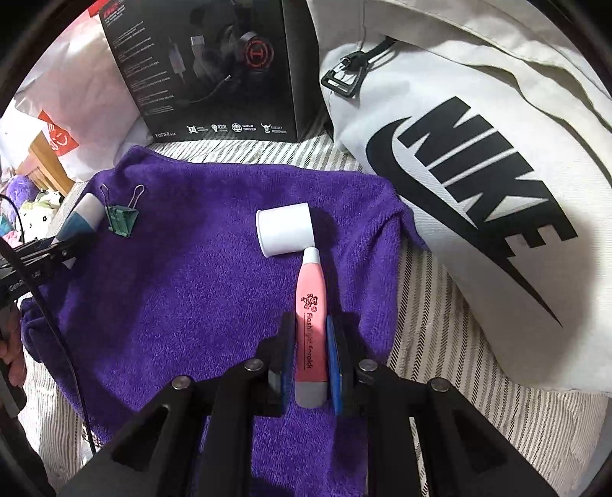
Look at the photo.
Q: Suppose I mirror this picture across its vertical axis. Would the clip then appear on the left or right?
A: right
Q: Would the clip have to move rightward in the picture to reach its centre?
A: yes
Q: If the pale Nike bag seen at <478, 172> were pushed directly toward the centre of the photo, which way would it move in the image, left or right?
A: left
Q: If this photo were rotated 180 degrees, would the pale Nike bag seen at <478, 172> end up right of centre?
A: no
